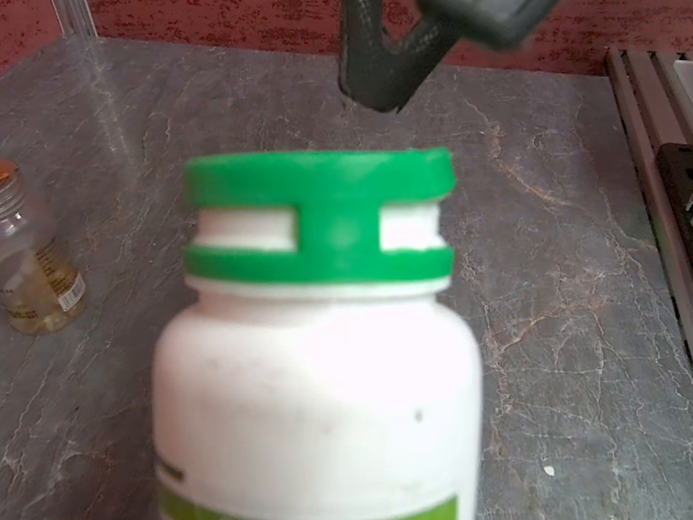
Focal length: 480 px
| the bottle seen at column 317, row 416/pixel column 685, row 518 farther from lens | pixel column 685, row 518 |
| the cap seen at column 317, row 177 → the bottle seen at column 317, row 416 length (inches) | 1.0 |
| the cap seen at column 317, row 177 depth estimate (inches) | 2.2 |
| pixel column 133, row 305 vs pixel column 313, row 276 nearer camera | pixel column 313, row 276 |
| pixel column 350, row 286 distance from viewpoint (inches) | 2.2 |
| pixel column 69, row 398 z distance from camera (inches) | 10.4 |
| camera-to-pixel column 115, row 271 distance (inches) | 13.3 |
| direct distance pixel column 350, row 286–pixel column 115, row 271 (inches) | 12.9 |
